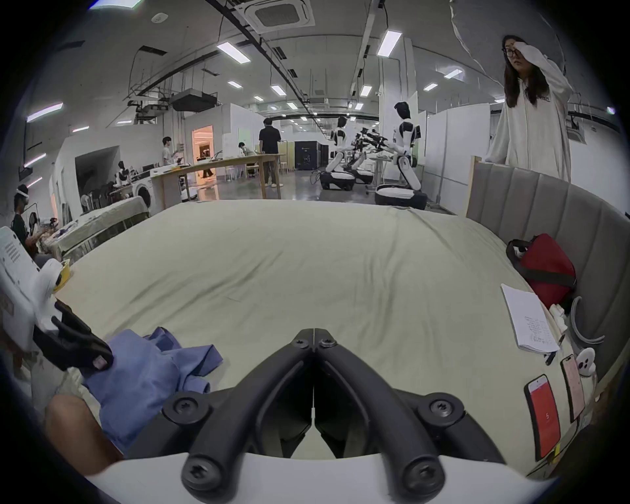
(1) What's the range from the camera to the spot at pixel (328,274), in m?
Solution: About 0.395 meters from the camera.
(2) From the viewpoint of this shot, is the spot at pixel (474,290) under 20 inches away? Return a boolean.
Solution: true
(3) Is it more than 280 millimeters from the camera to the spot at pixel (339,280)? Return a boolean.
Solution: true
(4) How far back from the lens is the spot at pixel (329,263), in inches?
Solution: Close to 17.1 inches.
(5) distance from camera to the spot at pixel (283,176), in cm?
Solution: I'd estimate 605.2 centimeters.
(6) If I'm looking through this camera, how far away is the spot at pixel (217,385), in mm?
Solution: The camera is 172 millimeters from the spot at pixel (217,385).
